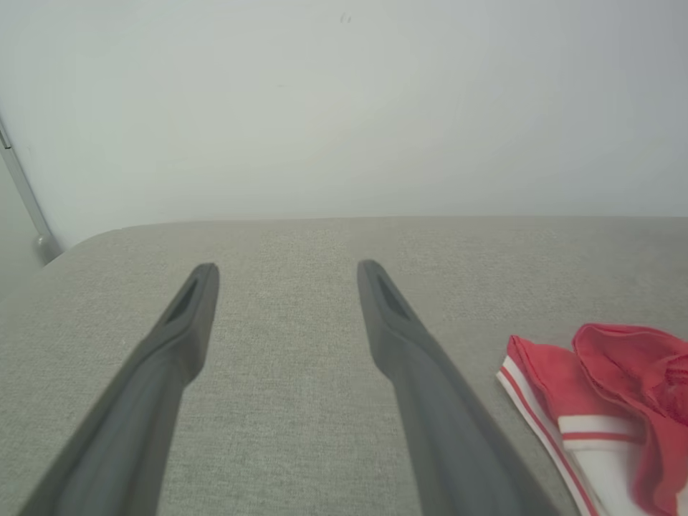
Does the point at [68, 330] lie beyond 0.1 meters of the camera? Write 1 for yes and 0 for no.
1

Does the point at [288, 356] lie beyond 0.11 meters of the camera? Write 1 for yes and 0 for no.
1

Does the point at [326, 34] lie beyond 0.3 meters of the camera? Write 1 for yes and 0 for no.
1

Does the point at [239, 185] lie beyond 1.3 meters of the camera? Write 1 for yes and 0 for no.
0

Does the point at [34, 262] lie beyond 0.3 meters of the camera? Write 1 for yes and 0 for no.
1

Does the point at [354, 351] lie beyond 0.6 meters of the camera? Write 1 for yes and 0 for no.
0

